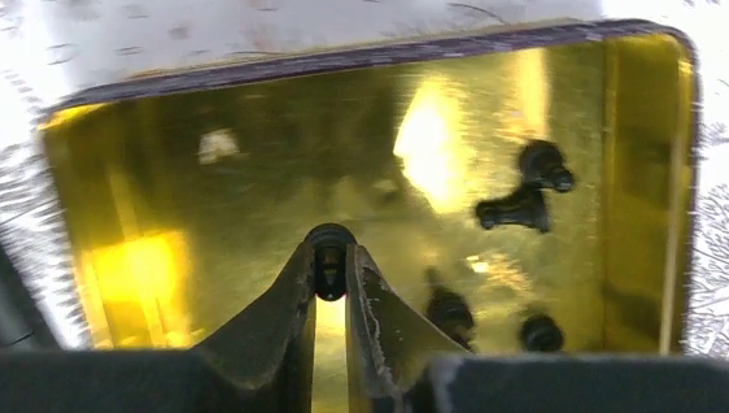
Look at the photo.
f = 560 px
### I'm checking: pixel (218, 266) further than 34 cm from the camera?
no

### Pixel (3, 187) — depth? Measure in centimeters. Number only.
19.2

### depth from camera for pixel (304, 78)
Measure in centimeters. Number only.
18.3

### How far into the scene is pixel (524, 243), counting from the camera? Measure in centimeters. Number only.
20.9

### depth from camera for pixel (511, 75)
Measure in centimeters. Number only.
18.8

